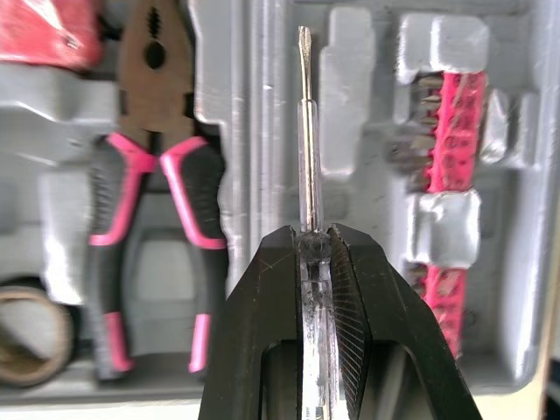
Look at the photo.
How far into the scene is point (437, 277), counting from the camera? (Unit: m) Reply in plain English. It's roughly 0.143m from the lens.
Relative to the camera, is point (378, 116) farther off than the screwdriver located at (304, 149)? Yes.
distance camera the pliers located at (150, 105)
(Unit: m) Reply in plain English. I'd say 0.125m.
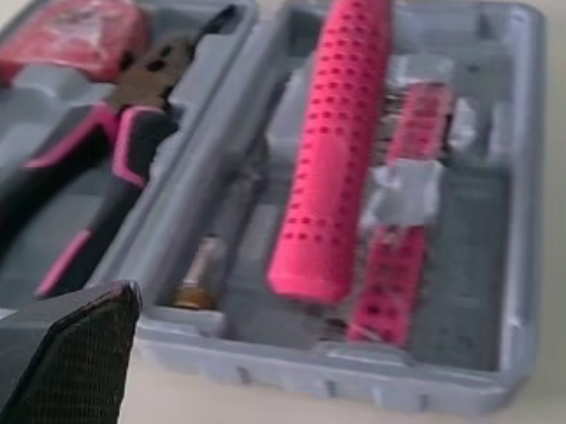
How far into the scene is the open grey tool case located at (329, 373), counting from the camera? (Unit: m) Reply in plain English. It's roughly 0.177m from the lens.
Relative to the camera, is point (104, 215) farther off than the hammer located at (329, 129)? Yes.
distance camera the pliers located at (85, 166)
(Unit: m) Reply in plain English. I'd say 0.266m.
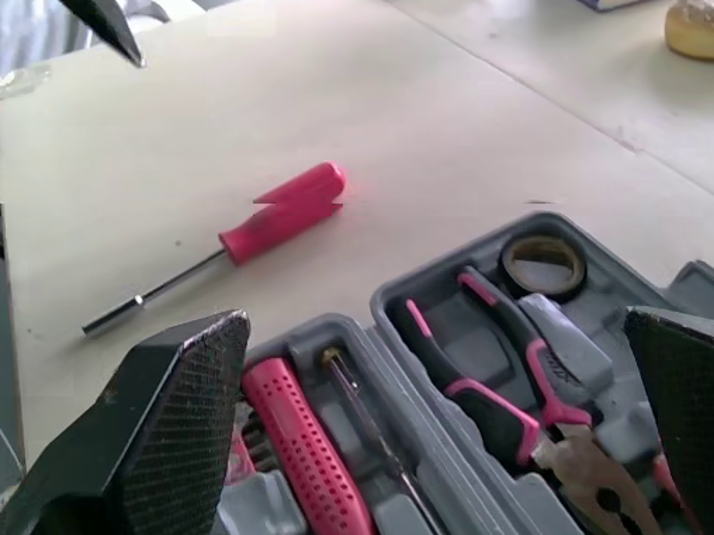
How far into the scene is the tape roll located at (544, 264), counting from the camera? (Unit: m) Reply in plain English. It's roughly 0.284m from the lens.
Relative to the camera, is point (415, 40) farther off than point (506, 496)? Yes.
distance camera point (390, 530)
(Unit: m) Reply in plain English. I'd say 0.202m.
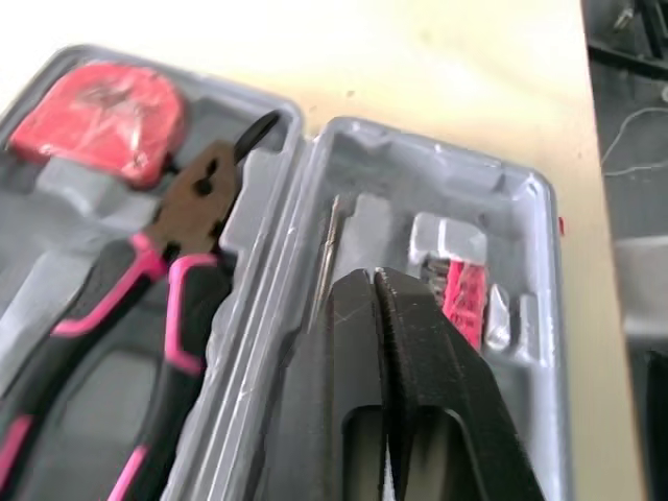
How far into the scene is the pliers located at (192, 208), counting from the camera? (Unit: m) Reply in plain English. It's roughly 0.164m from the lens.
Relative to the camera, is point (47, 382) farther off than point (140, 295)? No.
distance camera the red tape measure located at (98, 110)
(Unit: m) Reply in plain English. I'd say 0.170m.
